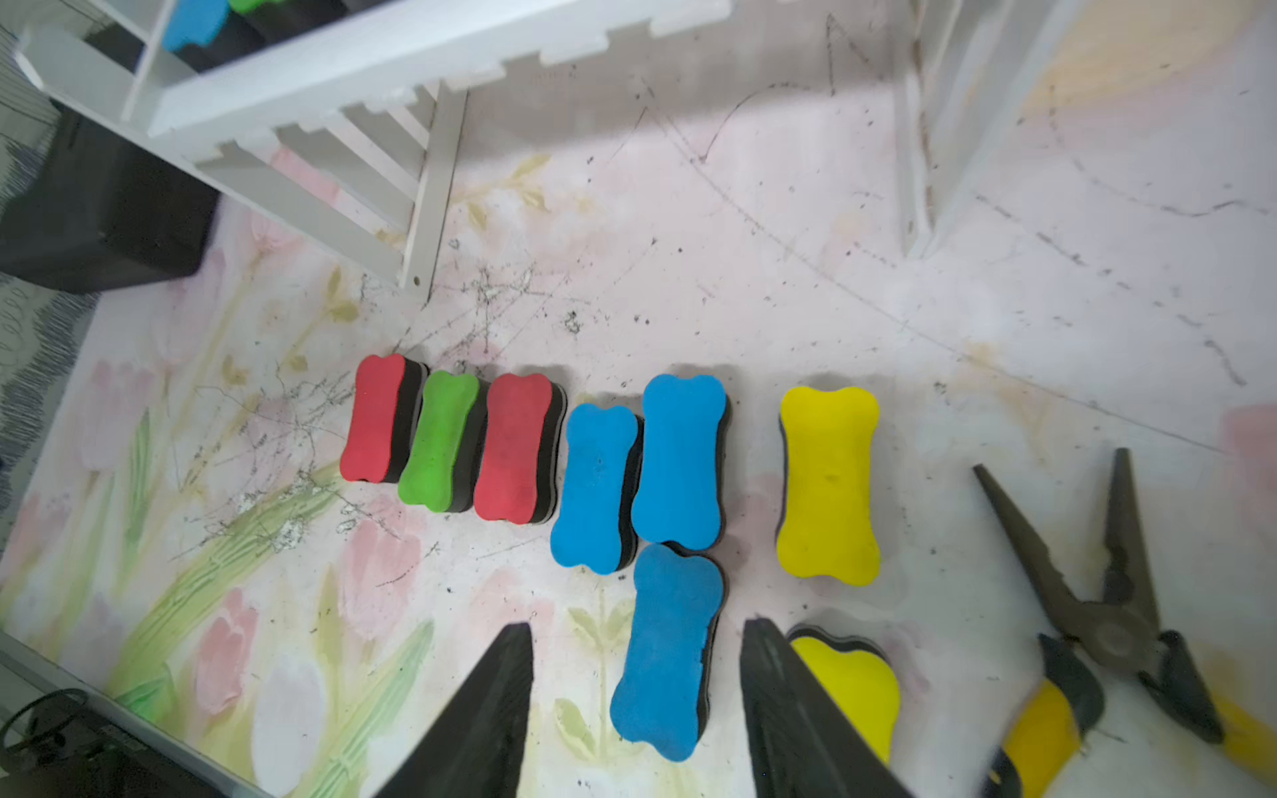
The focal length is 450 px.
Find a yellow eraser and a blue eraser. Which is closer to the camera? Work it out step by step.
Yellow eraser: at (849, 666), depth: about 16.0 cm
Blue eraser: at (676, 513), depth: about 19.3 cm
Compare the depths: 16.0 < 19.3
Closer: yellow eraser
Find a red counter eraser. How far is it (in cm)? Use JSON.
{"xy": [388, 378], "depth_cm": 26.5}
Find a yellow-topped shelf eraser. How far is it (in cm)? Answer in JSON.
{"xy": [827, 544], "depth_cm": 17.0}
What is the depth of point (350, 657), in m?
0.25
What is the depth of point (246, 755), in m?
0.26
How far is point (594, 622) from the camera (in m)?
0.21
